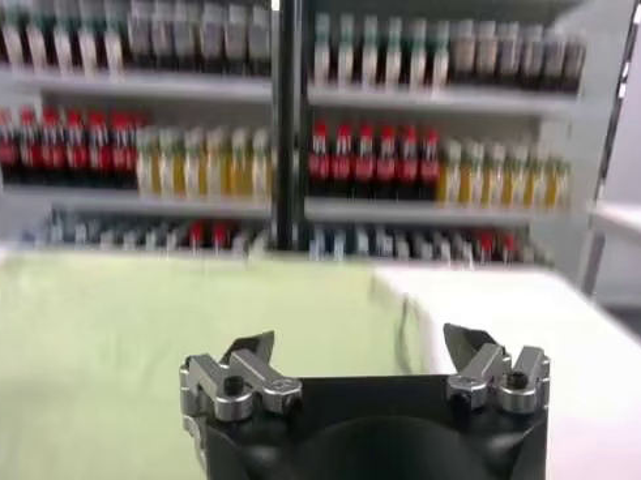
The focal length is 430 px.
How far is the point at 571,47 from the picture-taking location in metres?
1.291

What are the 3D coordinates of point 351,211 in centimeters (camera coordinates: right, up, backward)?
(10.2, 8.9, -138.2)

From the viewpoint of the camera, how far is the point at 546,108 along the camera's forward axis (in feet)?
4.188

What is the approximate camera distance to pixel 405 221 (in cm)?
143.0

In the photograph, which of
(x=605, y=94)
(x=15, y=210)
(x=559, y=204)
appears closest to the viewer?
(x=605, y=94)

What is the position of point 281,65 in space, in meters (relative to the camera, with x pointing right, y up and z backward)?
(-0.107, 0.484, -1.218)

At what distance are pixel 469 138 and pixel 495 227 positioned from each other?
1.077 ft

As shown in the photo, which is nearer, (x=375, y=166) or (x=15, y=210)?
(x=375, y=166)

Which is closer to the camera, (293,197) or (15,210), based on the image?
(293,197)

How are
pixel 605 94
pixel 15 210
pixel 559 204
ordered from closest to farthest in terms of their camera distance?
pixel 605 94, pixel 559 204, pixel 15 210

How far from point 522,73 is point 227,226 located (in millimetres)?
1028

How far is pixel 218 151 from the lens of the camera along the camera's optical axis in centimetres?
133.3

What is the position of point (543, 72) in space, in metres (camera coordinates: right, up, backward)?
(0.686, 0.515, -1.284)

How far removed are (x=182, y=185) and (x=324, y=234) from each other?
46.0 centimetres

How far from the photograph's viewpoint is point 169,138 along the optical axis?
1.337 metres

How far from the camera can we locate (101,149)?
1.319 m

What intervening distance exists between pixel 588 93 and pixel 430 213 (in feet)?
2.031

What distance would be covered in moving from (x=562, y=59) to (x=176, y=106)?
47.28 inches

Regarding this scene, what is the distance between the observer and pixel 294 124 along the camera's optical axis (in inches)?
51.08

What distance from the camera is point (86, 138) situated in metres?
1.309

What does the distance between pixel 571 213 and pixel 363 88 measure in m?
0.776

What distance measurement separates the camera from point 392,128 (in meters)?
1.430

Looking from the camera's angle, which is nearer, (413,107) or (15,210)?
(413,107)
